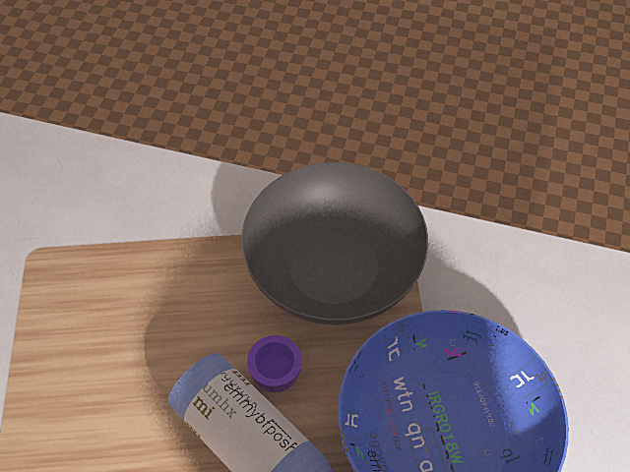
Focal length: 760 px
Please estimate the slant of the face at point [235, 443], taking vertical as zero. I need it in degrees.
56°.

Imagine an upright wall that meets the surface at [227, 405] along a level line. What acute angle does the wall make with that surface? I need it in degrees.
88°.

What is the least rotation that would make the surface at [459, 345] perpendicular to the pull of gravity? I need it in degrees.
48°.

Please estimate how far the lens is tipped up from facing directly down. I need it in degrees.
32°.

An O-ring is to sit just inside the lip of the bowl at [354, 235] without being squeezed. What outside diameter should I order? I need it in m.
0.123m.

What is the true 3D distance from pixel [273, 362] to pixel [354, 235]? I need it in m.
0.114m.

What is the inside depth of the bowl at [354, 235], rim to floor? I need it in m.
0.038m.

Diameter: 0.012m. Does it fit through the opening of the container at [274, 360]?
Yes.

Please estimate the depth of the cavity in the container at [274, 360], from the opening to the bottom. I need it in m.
0.013m.

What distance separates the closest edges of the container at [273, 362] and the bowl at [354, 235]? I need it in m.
0.015m.

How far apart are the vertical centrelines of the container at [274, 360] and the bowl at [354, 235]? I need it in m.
0.088m.

